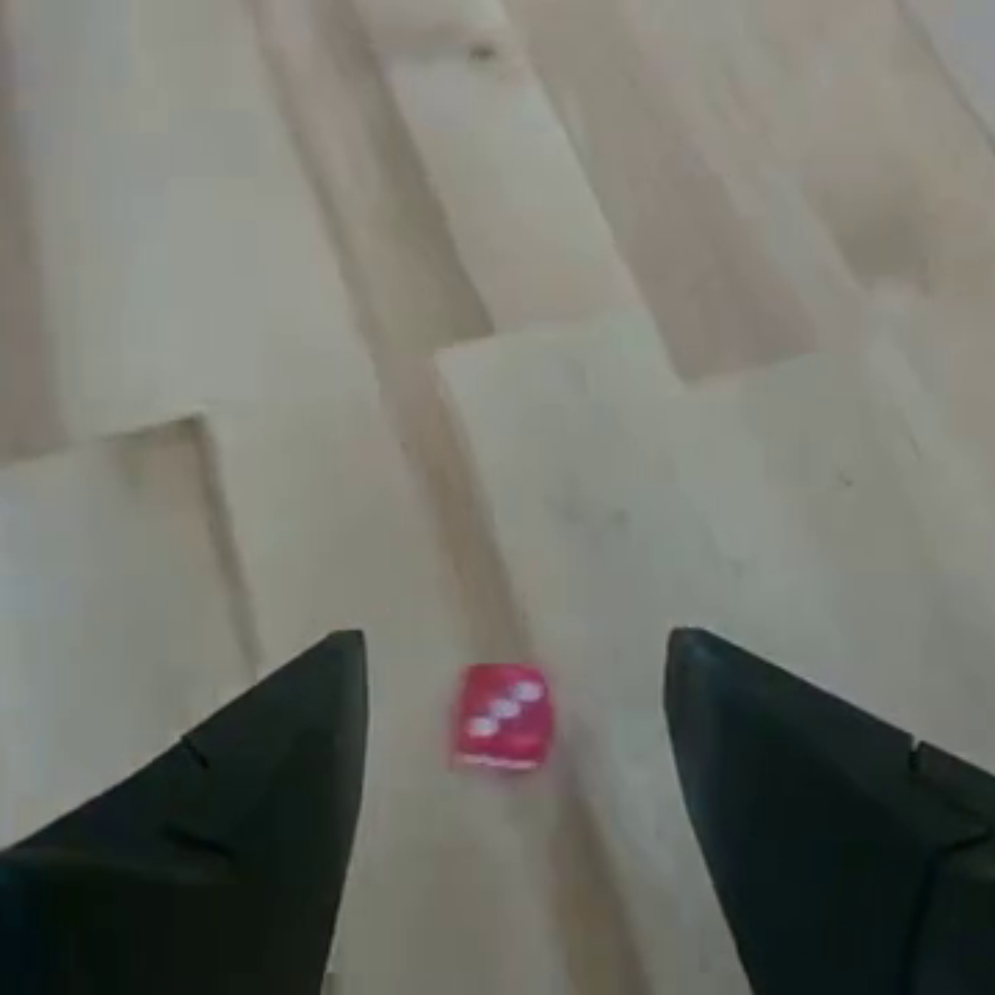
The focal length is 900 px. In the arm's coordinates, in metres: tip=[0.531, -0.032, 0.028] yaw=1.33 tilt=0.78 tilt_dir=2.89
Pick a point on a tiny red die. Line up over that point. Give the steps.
Tiny red die: pixel (498, 711)
Where the gripper would land: (510, 705)
Error right in the image ≈ -0.002 m
Error up in the image ≈ 0.000 m
Image right, in the arm's axes = (cos(yaw), sin(yaw)) = (cos(1.33), sin(1.33)) = (0.238, 0.971)
Image up, in the arm's axes = (-sin(yaw), cos(yaw)) = (-0.971, 0.238)
Move = error right · image right + error up · image up = -0.002 · (0.238, 0.971) + 0.000 · (-0.971, 0.238) = (0.000, -0.002) m
Target = tip + move = (0.531, -0.032) + (0.000, -0.002) = (0.531, -0.034) m
Length of the move = √(0.000² + (-0.002)²) = 0.002 m
Lined up already (within 0.02 m)? 0.002 < 0.02, so yes
